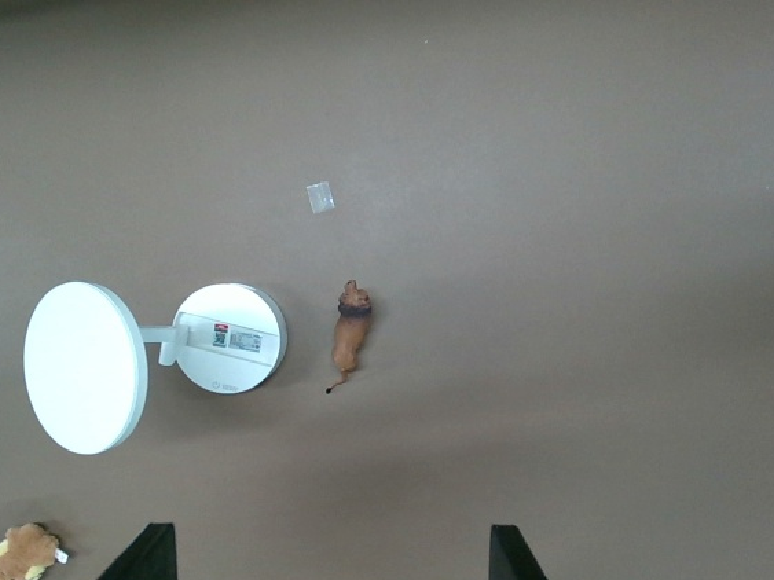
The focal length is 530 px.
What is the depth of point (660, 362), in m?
0.572
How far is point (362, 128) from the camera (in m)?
0.566
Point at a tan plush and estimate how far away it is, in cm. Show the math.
Position in the image: (17, 562)
Edge pixels: (3, 542), (40, 576)
Span in pixels = √((40 - 3)² + (576 - 542)²) = 50 px
Actual span ≈ 5.8 cm
Depth = focal length · actual span / span in pixels = 530 · 5.8 / 50 = 61.5 cm
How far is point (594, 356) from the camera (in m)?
0.576
